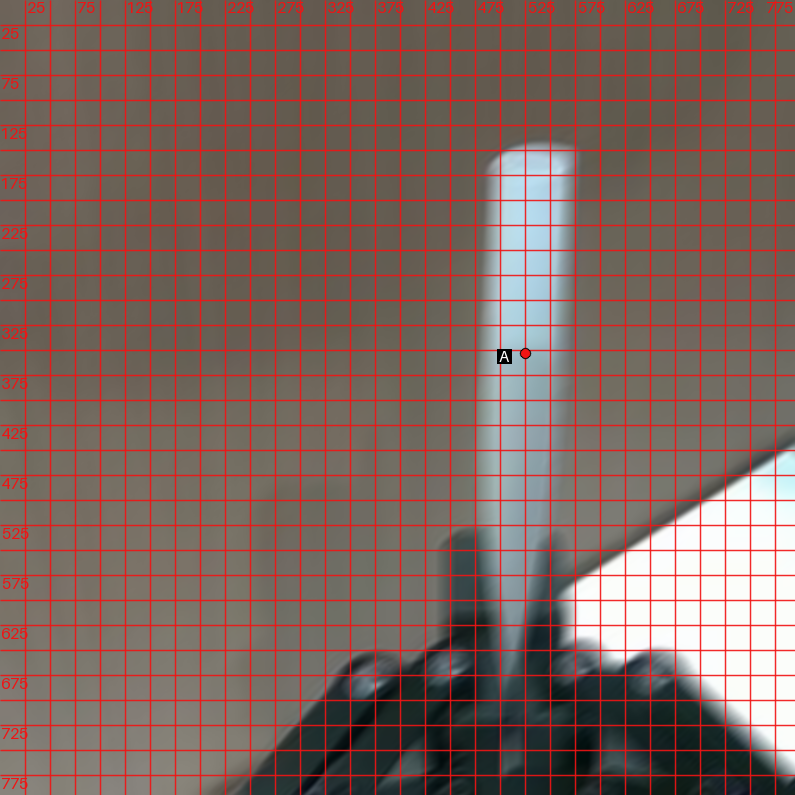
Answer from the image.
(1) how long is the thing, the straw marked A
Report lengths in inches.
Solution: ~2.9in
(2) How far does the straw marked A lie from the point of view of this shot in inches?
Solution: ~5.5in
